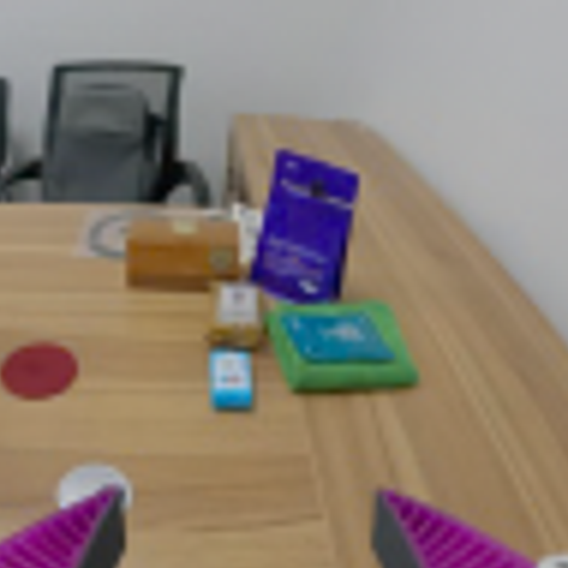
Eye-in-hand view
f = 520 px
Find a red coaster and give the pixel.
[38, 367]

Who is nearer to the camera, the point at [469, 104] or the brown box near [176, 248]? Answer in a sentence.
The brown box near [176, 248] is closer.

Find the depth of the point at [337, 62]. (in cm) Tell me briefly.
185.1 centimetres or so.

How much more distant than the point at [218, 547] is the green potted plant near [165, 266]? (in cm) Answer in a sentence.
I can't tell, because I don't see any green potted plant.

